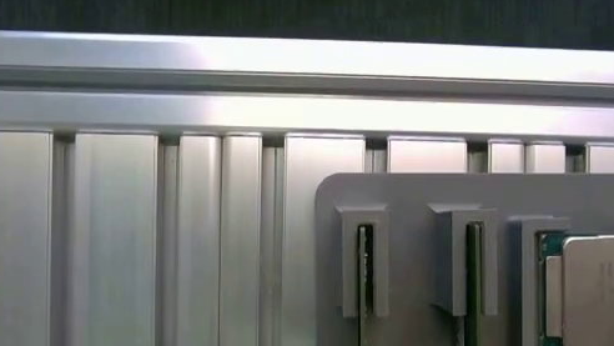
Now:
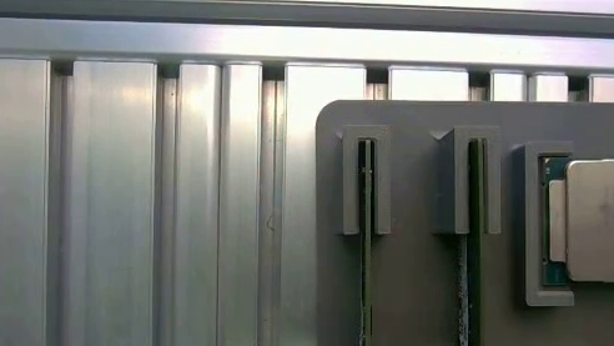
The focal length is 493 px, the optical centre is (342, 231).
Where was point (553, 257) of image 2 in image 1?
[549, 333]
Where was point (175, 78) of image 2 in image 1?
[176, 146]
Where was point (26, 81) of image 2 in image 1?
[29, 152]
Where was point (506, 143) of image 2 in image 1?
[503, 215]
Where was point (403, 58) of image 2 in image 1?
[402, 128]
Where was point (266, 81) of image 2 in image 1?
[266, 149]
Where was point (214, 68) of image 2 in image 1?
[214, 139]
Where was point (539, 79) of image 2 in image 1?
[537, 148]
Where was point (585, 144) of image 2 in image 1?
[582, 214]
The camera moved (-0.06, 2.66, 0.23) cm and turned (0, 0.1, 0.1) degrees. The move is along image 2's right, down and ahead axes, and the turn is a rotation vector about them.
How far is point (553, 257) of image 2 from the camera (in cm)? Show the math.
Match in image 1: (549, 333)
Lens distortion: small
With the camera's turn undone = (549, 333) rotated by (0, -0.1, -0.1) degrees = (548, 333)
Parallax in y = 333 − 257 = 76 px
Pixels from centre = 333 − 231 = 102 px
Depth = (focal length × move down − pixels from centre × move ahead) / parallax = (493 × 2.66 − 102 × 0.23) / 76 = (1311.38 − 23.46) / 76 = 1287.92 / 76 = 16.9 cm
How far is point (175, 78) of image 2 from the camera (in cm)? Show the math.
Match in image 1: (176, 146)
Lens distortion: small
With the camera's turn undone = (176, 146) rotated by (0, -0.1, -0.1) degrees = (175, 146)
Parallax in y = 146 − 78 = 68 px
Pixels from centre = 146 − 231 = -85 px
Depth = (focal length × move down − pixels from centre × move ahead) / parallax = (493 × 2.66 − (-85) × 0.23) / 68 = (1311.38 − (-19.55)) / 68 = 1330.93 / 68 = 19.6 cm
